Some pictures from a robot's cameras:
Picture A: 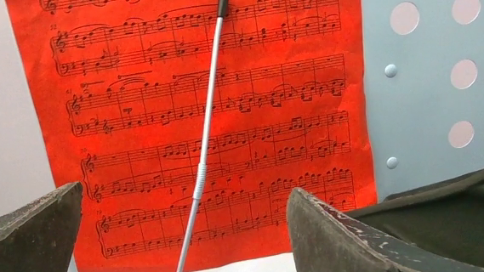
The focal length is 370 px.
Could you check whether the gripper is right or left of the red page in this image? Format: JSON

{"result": "right"}

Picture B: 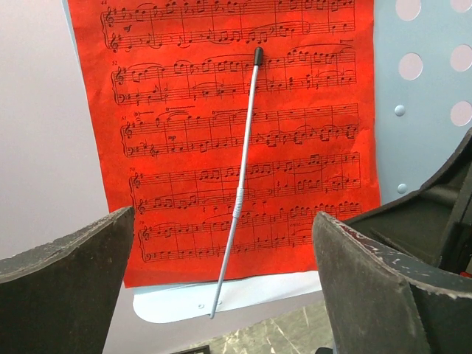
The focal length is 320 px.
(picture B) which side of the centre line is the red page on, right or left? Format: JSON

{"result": "left"}

